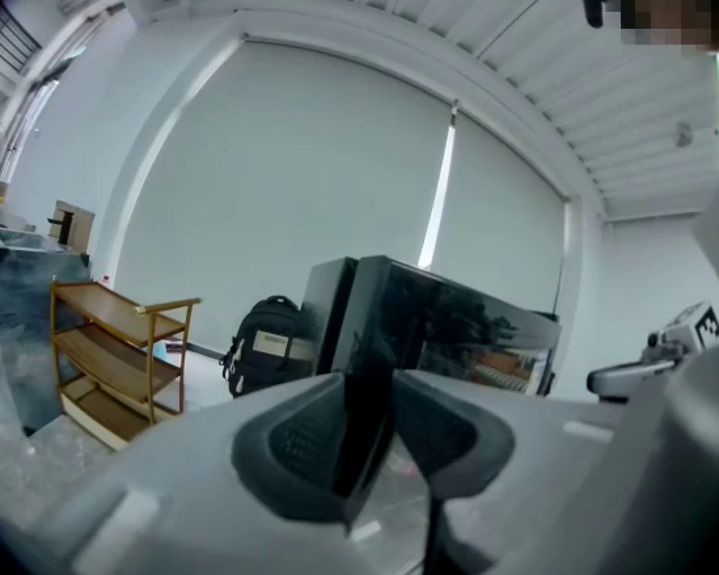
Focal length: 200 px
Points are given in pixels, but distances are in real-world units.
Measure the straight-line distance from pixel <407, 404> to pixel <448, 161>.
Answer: 63.1in
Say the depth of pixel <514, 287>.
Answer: 55.7in
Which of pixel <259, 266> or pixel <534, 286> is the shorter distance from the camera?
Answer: Pixel <259, 266>
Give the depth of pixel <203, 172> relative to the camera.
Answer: 33.5in
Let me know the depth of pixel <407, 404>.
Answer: 3.3in
